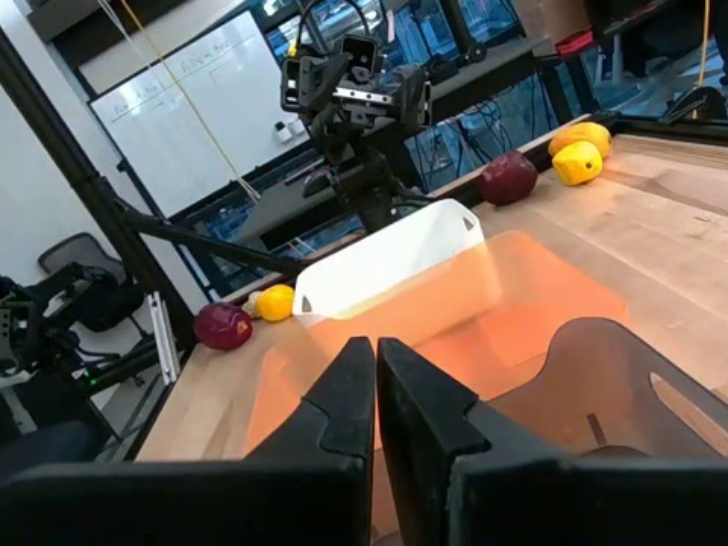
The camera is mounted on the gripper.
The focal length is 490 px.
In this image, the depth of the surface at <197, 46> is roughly 309.0 cm.
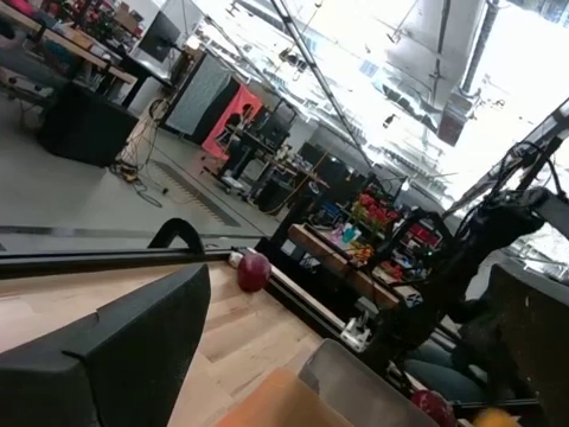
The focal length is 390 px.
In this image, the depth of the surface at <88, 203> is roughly 292.7 cm.
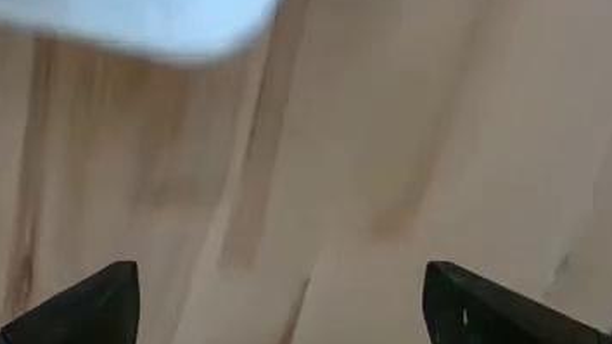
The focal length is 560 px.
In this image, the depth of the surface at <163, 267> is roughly 23.5 cm.
